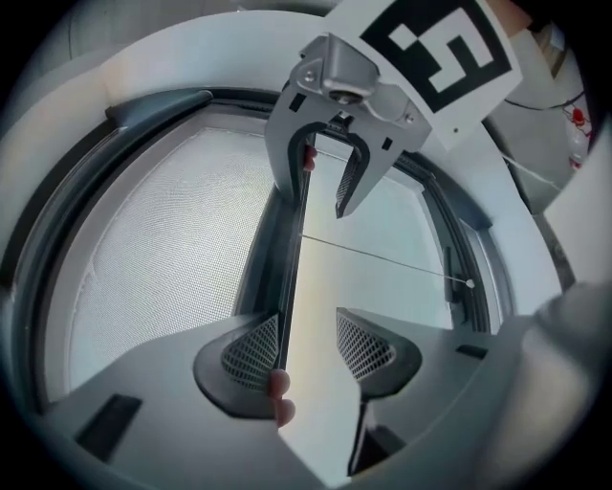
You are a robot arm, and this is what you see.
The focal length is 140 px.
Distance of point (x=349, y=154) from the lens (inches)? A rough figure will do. 15
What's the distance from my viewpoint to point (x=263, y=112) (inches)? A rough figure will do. 12
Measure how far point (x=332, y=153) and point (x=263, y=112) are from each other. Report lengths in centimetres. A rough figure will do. 23
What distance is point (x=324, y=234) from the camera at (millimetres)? 240
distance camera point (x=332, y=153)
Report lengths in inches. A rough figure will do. 15
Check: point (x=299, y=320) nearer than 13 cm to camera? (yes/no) no
